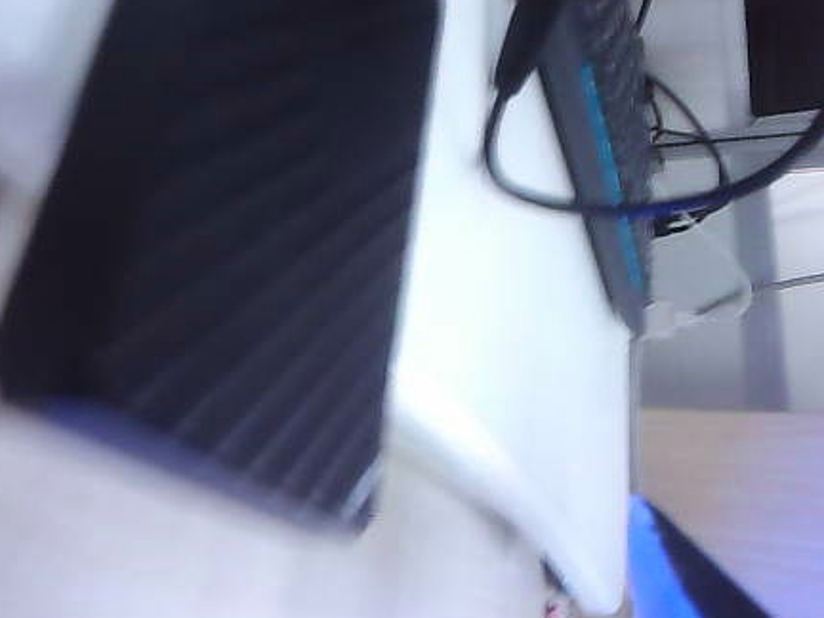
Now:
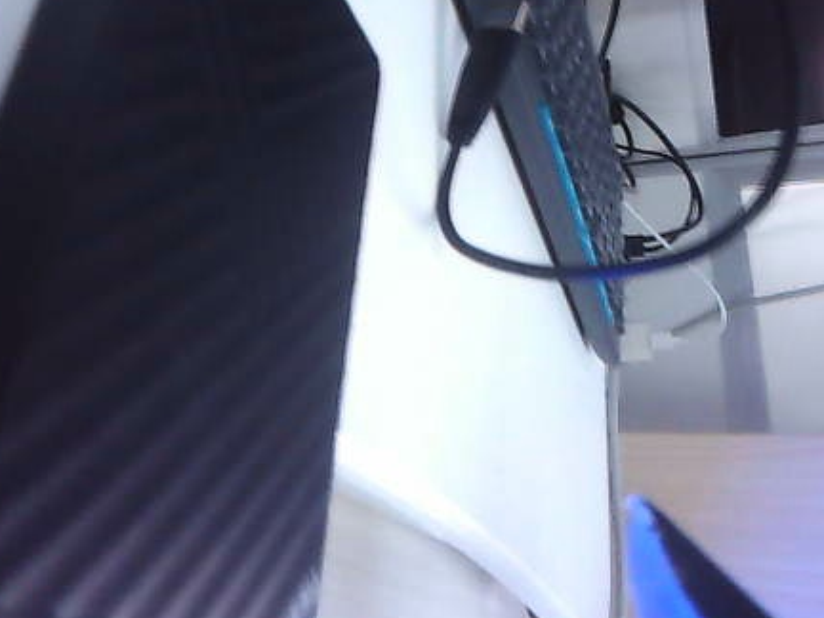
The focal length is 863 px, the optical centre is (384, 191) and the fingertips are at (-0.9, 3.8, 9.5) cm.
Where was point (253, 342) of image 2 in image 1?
[330, 232]
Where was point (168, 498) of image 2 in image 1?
[262, 353]
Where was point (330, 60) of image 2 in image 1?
out of view
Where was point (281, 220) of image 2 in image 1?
[357, 121]
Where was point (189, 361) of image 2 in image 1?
[279, 235]
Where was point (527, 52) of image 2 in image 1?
[573, 8]
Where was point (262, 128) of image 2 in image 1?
[343, 32]
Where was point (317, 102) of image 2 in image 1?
[388, 19]
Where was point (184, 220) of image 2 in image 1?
[277, 102]
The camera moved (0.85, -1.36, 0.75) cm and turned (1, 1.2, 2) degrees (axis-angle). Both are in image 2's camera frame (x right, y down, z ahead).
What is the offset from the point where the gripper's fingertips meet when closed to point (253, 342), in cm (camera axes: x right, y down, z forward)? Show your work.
In image 1: (330, 232)
Lens distortion: small
Corrected for the turn = (330, 232) rotated by (-1, -1.2, -2) degrees = (313, 249)
Disparity in y = 249 - 342 = -93 px
Pixels from centre = 249 - 191 = 58 px
Depth = (focal length * move down - pixels from centre * move ahead) / disparity = (863 * (-1.36) - 58 * 0.75) / (-93) = (-1173.68 - 43.5) / (-93) = -1217.18 / (-93) = 13.1 cm
Right of the camera = (x - centre x) * depth / focal length = (253 - 384) * 13.1 / 863 = -2.0 cm
Down from the camera = (y - centre y) * depth / focal length = (342 - 191) * 13.1 / 863 = 2.3 cm
From the fingertips = (right, down, depth) - fingertips = (-2.0, 2.3, 13.1) - (-0.9, 3.8, 9.5) = (-1.1, -1.5, 3.6) cm
Would closing now pinch that exact spot? no
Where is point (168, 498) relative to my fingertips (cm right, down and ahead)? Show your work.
In image 1: (262, 353)
Lens distortion: small
Corrected for the turn = (262, 353) rotated by (-1, -1.2, -2) degrees = (249, 374)
Disparity in y = 374 - 498 = -124 px
Pixels from centre = 374 - 191 = 183 px
Depth = (focal length * move down - pixels from centre * move ahead) / disparity = (863 * (-1.36) - 183 * 0.75) / (-124) = (-1173.68 - 137.25) / (-124) = -1310.93 / (-124) = 10.6 cm
Right of the camera = (x - centre x) * depth / focal length = (168 - 384) * 10.6 / 863 = -2.7 cm
Down from the camera = (y - centre y) * depth / focal length = (498 - 191) * 10.6 / 863 = 3.8 cm
From the fingertips = (right, down, depth) - fingertips = (-2.7, 3.8, 10.6) - (-0.9, 3.8, 9.5) = (-1.8, 0.0, 1.1) cm
Would closing now pinch that exact spot? maybe
